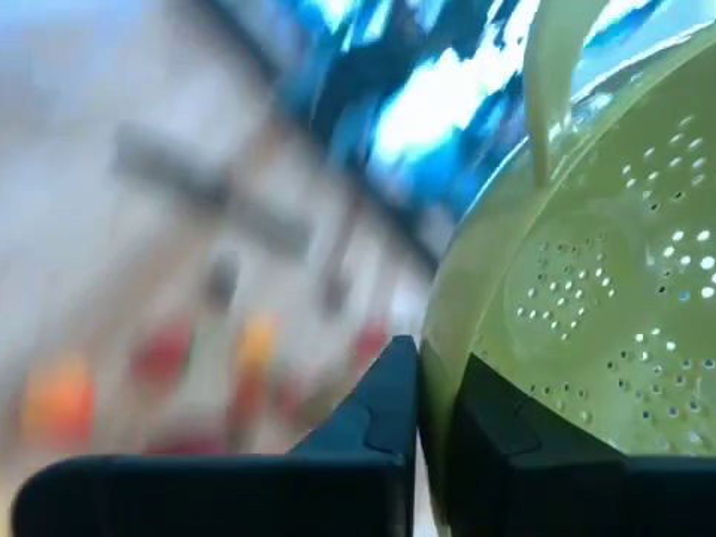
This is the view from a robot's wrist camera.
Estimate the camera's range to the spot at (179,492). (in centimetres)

Looks like 3.5cm.

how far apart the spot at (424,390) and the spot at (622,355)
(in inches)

~3.3in

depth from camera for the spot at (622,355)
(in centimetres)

It's 13.8cm away.

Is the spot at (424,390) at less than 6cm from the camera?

No

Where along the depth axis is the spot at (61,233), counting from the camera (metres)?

It's 0.295m away.

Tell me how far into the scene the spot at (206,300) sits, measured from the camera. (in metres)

Around 0.355m.

